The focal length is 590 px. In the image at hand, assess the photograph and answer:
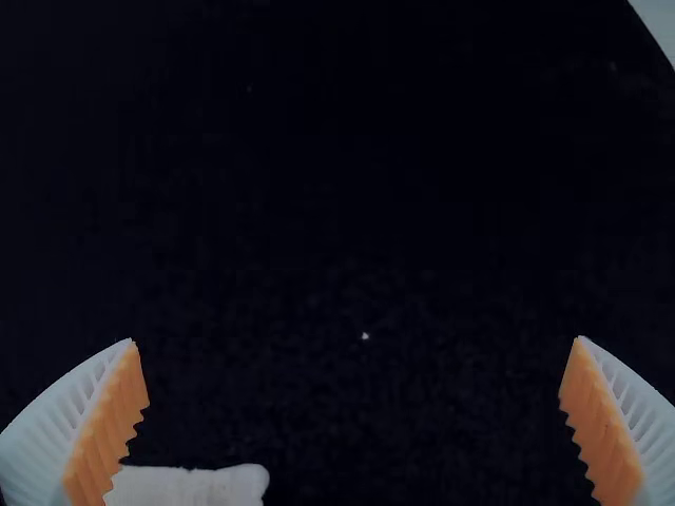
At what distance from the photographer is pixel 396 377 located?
0.713 feet

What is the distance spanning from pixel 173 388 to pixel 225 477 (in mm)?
42

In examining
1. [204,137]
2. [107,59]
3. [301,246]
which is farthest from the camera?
[107,59]

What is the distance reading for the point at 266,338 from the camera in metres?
0.22

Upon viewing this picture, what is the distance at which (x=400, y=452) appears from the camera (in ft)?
0.66

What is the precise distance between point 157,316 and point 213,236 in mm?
45

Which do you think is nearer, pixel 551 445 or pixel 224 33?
pixel 551 445

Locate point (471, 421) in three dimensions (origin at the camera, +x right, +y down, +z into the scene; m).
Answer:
(0.048, 0.059, 0.209)

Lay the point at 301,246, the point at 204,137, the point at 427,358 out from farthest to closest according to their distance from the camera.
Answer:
the point at 204,137
the point at 301,246
the point at 427,358

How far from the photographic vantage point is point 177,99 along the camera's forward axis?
0.978 feet

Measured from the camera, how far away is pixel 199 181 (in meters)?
0.27

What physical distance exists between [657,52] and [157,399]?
1.385 ft

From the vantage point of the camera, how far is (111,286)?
0.762ft

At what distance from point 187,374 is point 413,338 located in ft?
0.29

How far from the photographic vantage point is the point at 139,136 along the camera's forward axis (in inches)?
11.10

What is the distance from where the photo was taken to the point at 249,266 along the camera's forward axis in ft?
0.79

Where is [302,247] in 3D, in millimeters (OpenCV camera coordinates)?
(-18, -7, 248)

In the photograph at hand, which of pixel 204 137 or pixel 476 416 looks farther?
pixel 204 137

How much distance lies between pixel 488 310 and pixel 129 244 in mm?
158

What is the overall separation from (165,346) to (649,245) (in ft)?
0.77

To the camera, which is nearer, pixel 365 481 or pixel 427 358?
pixel 365 481

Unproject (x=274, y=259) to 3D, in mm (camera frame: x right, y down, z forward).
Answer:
(-29, -2, 244)

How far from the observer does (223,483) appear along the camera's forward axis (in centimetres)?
18.7
